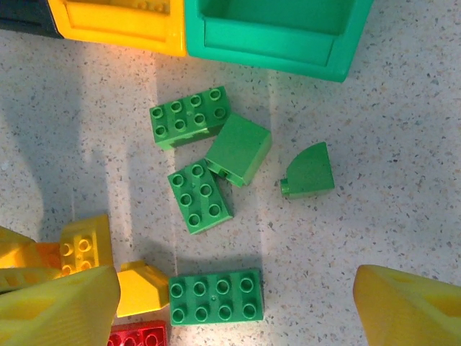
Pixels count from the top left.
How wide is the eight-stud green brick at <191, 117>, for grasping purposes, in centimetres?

3.5 cm

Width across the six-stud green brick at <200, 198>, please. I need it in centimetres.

3.1 cm

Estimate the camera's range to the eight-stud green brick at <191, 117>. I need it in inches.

8.7 in

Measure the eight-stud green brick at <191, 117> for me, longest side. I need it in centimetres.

6.3 cm

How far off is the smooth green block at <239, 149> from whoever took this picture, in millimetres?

195 mm

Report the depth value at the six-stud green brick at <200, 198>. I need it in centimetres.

20.5 cm

